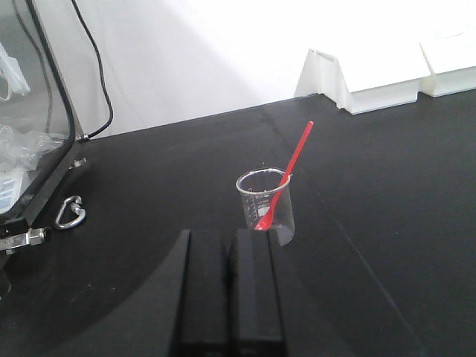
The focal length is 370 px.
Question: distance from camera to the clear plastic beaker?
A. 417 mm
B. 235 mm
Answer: A

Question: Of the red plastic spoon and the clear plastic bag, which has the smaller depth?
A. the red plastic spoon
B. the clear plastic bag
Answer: A

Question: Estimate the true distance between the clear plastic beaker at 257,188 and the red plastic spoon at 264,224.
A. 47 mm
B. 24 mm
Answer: A

